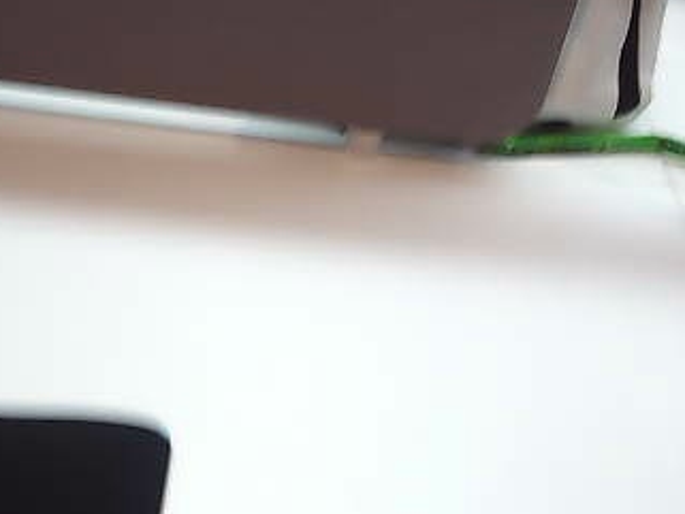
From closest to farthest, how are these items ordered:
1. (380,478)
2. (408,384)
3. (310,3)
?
(380,478) → (408,384) → (310,3)

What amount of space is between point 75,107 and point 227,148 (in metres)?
0.108

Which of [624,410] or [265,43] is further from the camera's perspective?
[265,43]

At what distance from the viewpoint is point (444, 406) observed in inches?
18.73

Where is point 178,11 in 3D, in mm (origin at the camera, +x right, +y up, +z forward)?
(-97, 144, 576)

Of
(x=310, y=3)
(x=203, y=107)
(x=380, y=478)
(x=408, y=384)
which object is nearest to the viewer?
(x=380, y=478)

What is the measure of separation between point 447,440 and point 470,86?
0.240 metres

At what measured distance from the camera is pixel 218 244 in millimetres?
548

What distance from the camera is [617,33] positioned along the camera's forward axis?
0.647 meters

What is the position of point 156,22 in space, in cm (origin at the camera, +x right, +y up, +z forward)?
(-11.1, 14.0, 58.2)

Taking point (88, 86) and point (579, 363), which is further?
point (88, 86)

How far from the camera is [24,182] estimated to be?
0.568 m

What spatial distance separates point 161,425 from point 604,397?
22.1 centimetres

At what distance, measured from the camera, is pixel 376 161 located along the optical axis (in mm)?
636

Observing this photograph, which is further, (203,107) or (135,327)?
(203,107)

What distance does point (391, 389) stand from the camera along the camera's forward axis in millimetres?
479

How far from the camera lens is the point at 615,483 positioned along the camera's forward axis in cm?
45.4

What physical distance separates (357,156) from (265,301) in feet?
0.521

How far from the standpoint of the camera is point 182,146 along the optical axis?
0.622 metres

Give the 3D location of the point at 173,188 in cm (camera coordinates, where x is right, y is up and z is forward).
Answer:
(-10.2, 4.2, 58.3)

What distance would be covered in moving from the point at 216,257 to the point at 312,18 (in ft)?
0.501

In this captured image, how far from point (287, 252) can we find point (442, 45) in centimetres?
15.4

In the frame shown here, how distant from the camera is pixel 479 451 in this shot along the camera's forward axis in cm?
45.7
